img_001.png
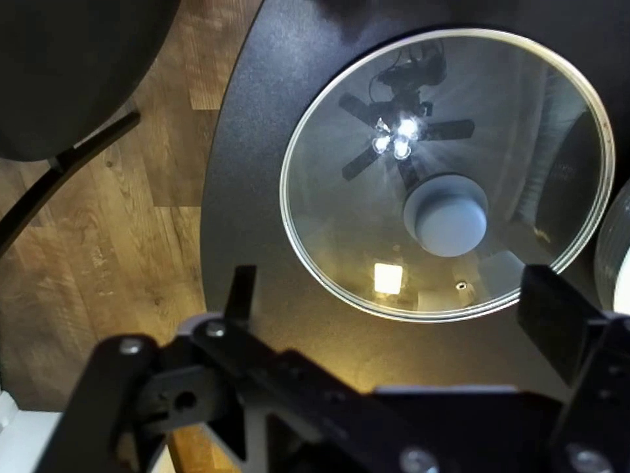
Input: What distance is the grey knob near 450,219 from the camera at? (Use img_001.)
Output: 35.2cm
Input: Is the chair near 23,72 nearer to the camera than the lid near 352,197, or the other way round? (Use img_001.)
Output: The lid
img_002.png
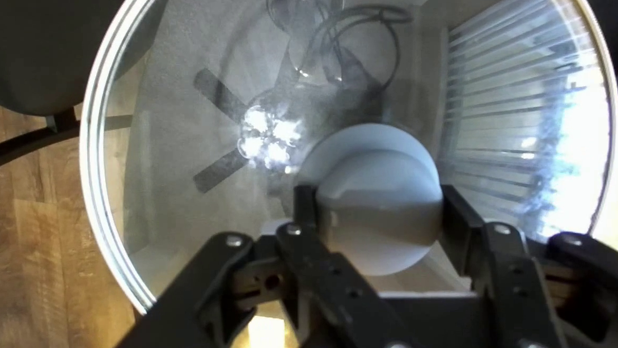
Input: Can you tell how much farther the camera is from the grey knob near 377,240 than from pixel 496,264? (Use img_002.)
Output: 5.3cm
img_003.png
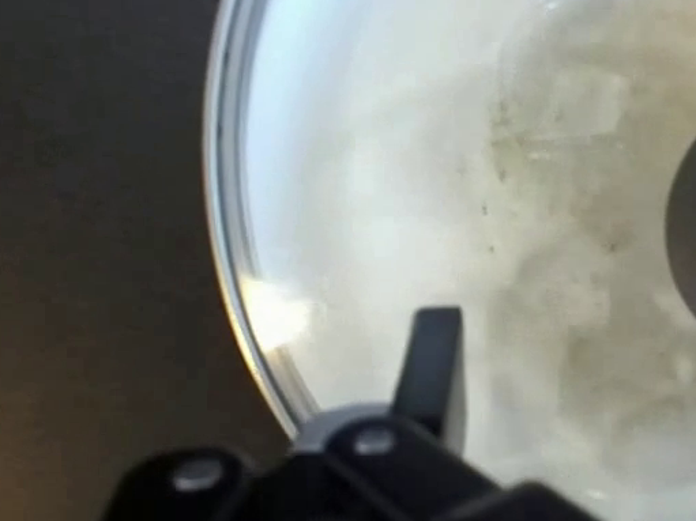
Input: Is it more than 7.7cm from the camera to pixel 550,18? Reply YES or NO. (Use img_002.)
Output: YES
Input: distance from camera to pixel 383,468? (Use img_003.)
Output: 11.2cm
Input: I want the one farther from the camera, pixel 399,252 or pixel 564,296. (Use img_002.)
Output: Pixel 399,252
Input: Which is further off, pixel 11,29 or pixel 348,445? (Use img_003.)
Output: Pixel 11,29
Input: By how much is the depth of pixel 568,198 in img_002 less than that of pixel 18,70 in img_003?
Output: 11.1cm
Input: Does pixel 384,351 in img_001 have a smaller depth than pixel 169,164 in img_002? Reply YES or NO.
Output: NO
